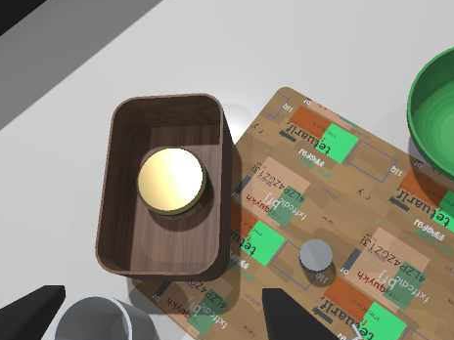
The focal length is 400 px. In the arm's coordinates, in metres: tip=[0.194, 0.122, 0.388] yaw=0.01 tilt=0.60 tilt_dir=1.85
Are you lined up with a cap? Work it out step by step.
Cap: pixel (315, 256)
Going straight down, the gripper lands at: (246, 309)
Offset right in the image ~ 0.077 m
Offset up in the image ~ 0.053 m
Image right, in the arm's axes = (cos(yaw), sin(yaw)) = (cos(0.01), sin(0.01)) = (1.000, 0.010)
Image up, in the arm's axes = (-sin(yaw), cos(yaw)) = (-0.010, 1.000)
Move = offset right * image right + offset up * image up = 0.077 * (1.000, 0.010) + 0.053 * (-0.010, 1.000) = (0.076, 0.054) m
Goal = tip + move = (0.194, 0.122) + (0.076, 0.054) = (0.270, 0.176) m
Length of the move = sqrt(0.076**2 + 0.054**2) = 0.093 m
Lined up (within 0.02 m)? 0.093 >= 0.02, so no
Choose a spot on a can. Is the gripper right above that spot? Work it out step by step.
Can: pixel (173, 183)
Going straight down, the gripper lands at: (246, 309)
Offset right in the image ~ -0.080 m
Offset up in the image ~ 0.140 m
Image right, in the arm's axes = (cos(yaw), sin(yaw)) = (cos(0.01), sin(0.01)) = (1.000, 0.010)
Image up, in the arm's axes = (-sin(yaw), cos(yaw)) = (-0.010, 1.000)
Move = offset right * image right + offset up * image up = -0.080 * (1.000, 0.010) + 0.140 * (-0.010, 1.000) = (-0.081, 0.139) m
Goal = tip + move = (0.194, 0.122) + (-0.081, 0.139) = (0.113, 0.261) m
Length of the move = sqrt((-0.081)**2 + 0.139**2) = 0.161 m
Lined up (within 0.02 m)? 0.161 >= 0.02, so no
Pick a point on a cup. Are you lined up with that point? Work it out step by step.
Cup: pixel (99, 337)
Going straight down, the gripper lands at: (246, 309)
Offset right in the image ~ -0.158 m
Offset up in the image ~ -0.030 m
Image right, in the arm's axes = (cos(yaw), sin(yaw)) = (cos(0.01), sin(0.01)) = (1.000, 0.010)
Image up, in the arm's axes = (-sin(yaw), cos(yaw)) = (-0.010, 1.000)
Move = offset right * image right + offset up * image up = -0.158 * (1.000, 0.010) + (-0.030) * (-0.010, 1.000) = (-0.158, -0.032) m
Goal = tip + move = (0.194, 0.122) + (-0.158, -0.032) = (0.036, 0.090) m
Length of the move = sqrt((-0.158)**2 + (-0.032)**2) = 0.161 m
Lined up (within 0.02 m)? 0.161 >= 0.02, so no
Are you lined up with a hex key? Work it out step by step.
Hex key: pixel (356, 337)
Going straight down, the gripper lands at: (246, 309)
Offset right in the image ~ 0.115 m
Offset up in the image ~ -0.027 m
Image right, in the arm's axes = (cos(yaw), sin(yaw)) = (cos(0.01), sin(0.01)) = (1.000, 0.010)
Image up, in the arm's axes = (-sin(yaw), cos(yaw)) = (-0.010, 1.000)
Move = offset right * image right + offset up * image up = 0.115 * (1.000, 0.010) + (-0.027) * (-0.010, 1.000) = (0.115, -0.026) m
Goal = tip + move = (0.194, 0.122) + (0.115, -0.026) = (0.309, 0.096) m
Length of the move = sqrt(0.115**2 + (-0.026)**2) = 0.118 m
Lined up (within 0.02 m)? 0.118 >= 0.02, so no
